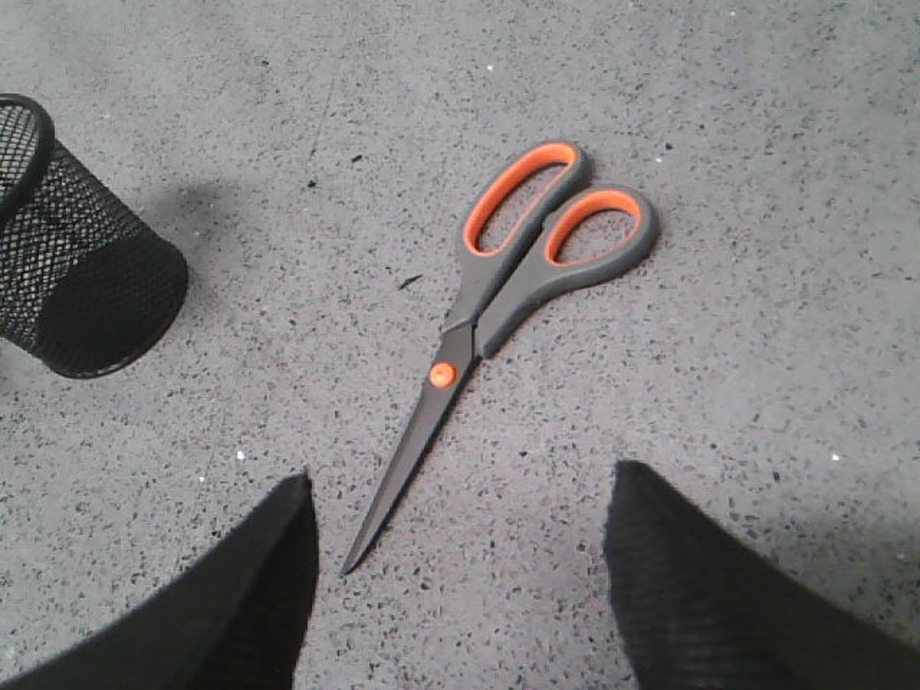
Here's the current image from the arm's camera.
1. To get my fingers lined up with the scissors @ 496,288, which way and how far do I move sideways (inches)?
0.6 inches right
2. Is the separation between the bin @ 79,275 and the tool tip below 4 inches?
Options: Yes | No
No
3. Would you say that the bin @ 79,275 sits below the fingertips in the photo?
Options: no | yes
no
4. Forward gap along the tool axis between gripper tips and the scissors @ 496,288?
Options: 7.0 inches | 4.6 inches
7.0 inches
